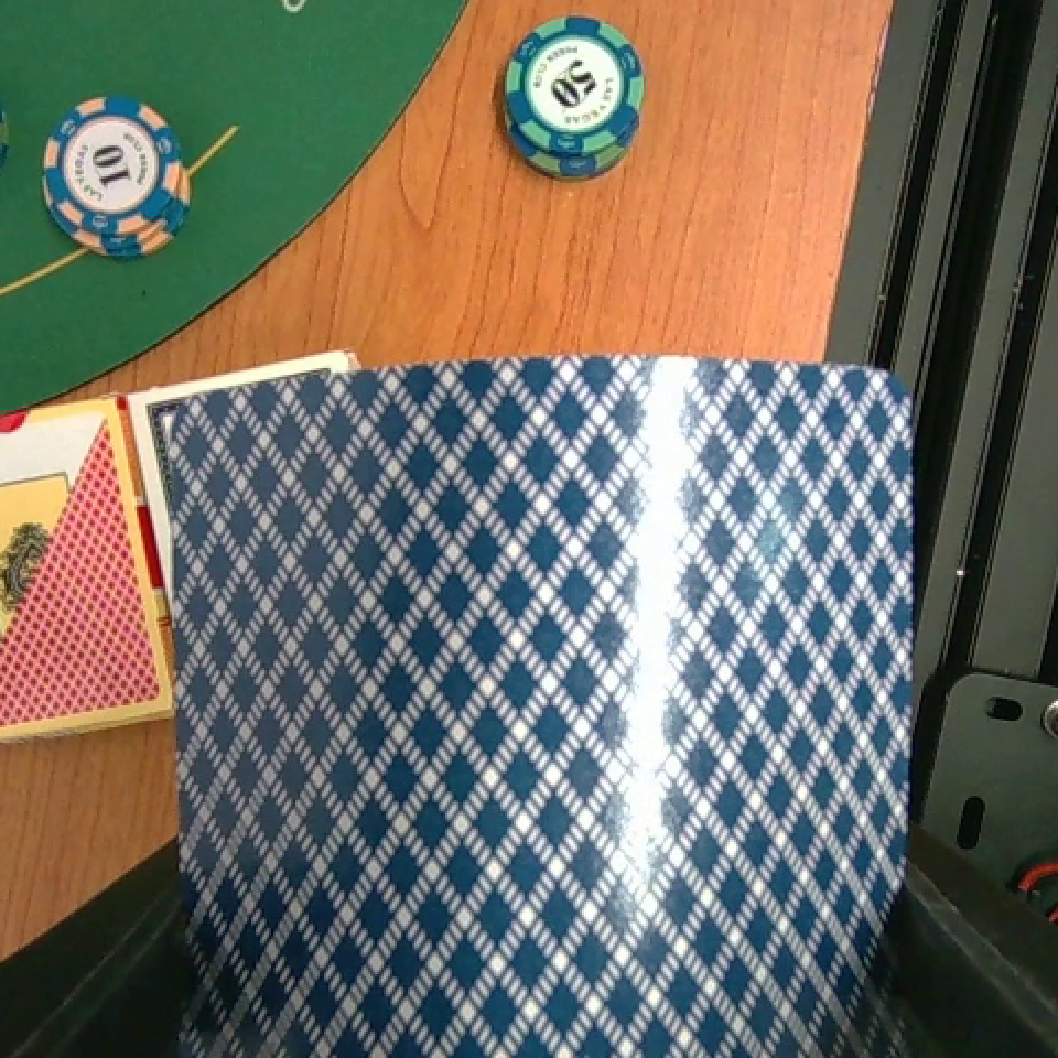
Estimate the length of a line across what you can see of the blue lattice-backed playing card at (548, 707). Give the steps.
Real size ≈ 6.1 cm
Opposite edges: (177, 707), (909, 707)
Size in the image = 909 − 177 = 732 px
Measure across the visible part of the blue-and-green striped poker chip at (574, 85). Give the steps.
Real size ≈ 4.0 cm
Opposite edges: (505, 85), (644, 85)
Size in the image = 644 − 505 = 139 px
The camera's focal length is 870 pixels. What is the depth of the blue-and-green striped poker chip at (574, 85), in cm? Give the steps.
Distance = focal length × real size ÷ size in the image = 870 × 4.0 ÷ 139 = 25.0 cm
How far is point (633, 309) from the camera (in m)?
0.260
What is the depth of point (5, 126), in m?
0.259
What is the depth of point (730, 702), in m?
0.062
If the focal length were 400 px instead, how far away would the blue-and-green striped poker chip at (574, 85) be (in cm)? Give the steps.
Distance = focal length × real size ÷ size in the image = 400 × 4.0 ÷ 139 = 11.5 cm
